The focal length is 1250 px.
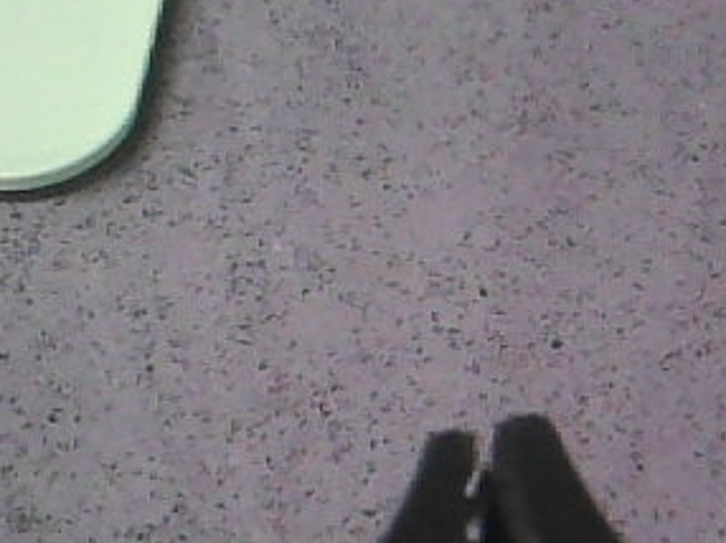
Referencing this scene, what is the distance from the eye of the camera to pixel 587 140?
399mm

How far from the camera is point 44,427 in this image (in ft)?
1.117

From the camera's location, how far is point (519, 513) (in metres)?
0.095

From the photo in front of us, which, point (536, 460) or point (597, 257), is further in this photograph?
point (597, 257)

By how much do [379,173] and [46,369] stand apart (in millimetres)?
113

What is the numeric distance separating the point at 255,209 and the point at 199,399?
0.066m

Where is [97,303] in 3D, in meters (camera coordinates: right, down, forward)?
(-0.074, 0.008, 0.362)

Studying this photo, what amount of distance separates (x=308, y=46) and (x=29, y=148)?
0.096 meters

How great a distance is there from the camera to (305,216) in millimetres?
380

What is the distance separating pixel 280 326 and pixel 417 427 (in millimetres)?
50

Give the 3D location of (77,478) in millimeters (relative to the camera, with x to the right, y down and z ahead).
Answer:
(-72, 52, 332)

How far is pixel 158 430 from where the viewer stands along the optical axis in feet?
1.115

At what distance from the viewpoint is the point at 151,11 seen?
41.5 centimetres

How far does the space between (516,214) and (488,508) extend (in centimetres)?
28.9

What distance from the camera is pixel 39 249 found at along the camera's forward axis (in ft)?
1.222

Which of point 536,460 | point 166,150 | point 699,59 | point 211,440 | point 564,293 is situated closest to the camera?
point 536,460

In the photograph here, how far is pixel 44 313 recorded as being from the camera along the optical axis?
36.0 cm

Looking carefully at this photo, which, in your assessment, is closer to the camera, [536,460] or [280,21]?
[536,460]

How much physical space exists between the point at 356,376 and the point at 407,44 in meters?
0.131

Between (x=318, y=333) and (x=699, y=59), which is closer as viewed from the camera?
(x=318, y=333)

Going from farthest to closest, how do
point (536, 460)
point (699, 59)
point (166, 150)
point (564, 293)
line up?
point (699, 59)
point (166, 150)
point (564, 293)
point (536, 460)

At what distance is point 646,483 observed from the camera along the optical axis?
1.086 feet

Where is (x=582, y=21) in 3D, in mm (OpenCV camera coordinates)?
(77, -88, 431)
